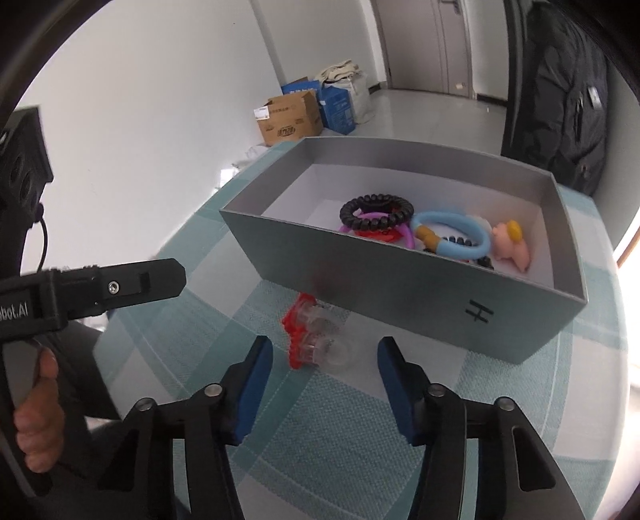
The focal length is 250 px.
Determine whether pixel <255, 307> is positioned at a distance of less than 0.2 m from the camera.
Yes.
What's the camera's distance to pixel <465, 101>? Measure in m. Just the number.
1.49
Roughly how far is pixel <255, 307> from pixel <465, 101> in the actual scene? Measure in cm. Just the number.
241
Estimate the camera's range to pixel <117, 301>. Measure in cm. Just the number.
7
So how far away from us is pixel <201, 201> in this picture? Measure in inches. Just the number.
38
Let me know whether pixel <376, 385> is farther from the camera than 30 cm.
No.
